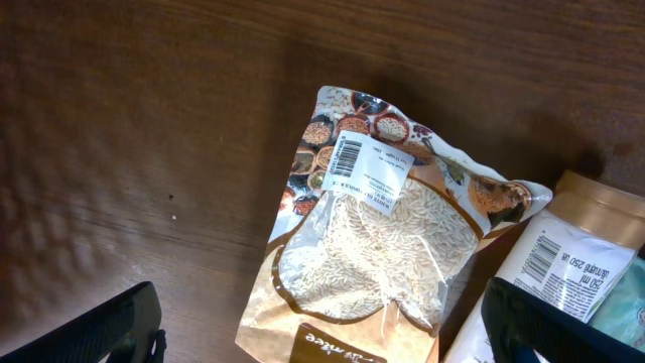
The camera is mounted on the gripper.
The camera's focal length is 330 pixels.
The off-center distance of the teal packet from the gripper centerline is 18.6 cm to the right.
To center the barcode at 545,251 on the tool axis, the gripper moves 12.6 cm to the right and 4.4 cm down.
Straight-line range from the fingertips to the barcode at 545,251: 15.4 cm.
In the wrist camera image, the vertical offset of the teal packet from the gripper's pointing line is 9.3 cm down.
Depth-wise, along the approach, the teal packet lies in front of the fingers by 7.6 cm.
